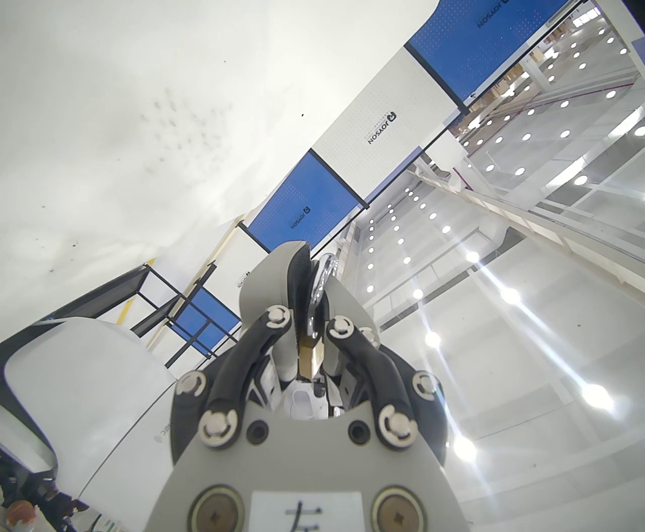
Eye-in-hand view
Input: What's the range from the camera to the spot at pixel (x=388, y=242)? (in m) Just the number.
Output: 10.67
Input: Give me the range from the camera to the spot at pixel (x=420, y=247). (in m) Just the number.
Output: 9.57
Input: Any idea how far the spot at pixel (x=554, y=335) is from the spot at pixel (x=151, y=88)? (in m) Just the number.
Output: 8.68
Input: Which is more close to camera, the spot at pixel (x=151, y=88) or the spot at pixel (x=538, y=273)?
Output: spot at pixel (x=151, y=88)
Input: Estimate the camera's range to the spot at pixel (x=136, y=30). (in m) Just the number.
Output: 0.10
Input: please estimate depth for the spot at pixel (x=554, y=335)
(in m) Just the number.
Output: 5.81
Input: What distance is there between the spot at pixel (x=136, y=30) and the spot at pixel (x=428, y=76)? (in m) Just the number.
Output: 3.19
